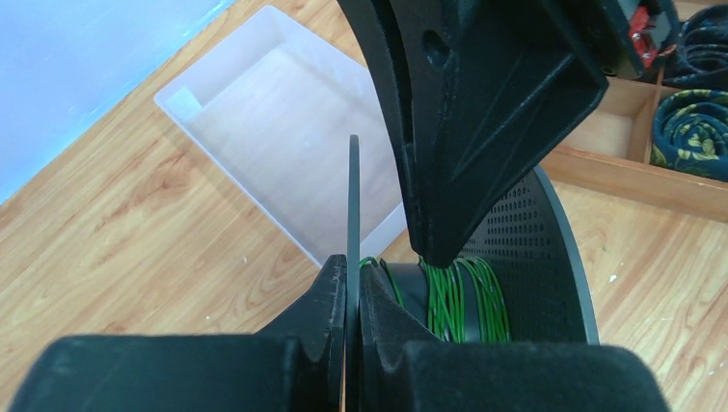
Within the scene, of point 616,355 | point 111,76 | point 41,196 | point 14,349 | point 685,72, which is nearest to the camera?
point 616,355

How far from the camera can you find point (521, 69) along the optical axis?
0.124 m

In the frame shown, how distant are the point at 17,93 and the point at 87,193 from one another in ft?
0.419

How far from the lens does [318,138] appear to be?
0.459 m

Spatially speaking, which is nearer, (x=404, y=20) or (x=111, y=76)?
(x=404, y=20)

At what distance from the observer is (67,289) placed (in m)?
0.425

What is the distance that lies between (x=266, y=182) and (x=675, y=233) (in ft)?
1.273

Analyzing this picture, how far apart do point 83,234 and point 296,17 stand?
369 mm

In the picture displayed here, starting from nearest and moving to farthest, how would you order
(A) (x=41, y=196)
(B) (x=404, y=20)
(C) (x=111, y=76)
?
(B) (x=404, y=20) < (A) (x=41, y=196) < (C) (x=111, y=76)

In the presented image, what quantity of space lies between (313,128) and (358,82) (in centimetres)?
7.0

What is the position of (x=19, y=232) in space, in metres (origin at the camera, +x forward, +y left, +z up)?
(0.465, 0.397, -0.030)

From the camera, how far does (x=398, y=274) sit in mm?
174

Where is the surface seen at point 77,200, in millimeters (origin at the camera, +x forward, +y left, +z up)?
(472, 333, 7)

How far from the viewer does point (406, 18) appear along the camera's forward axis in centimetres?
10.3

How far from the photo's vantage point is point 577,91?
0.432 ft

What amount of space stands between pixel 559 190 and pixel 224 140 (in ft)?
1.182

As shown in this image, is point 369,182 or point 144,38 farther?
point 144,38

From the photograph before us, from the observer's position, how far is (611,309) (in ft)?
1.138

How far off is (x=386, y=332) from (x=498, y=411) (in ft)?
0.175

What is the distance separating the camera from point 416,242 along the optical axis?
149 mm

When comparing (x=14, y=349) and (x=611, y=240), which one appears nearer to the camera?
(x=611, y=240)

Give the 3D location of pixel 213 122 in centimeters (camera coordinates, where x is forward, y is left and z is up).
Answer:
(48.9, 17.8, 9.9)

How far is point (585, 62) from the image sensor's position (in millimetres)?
119
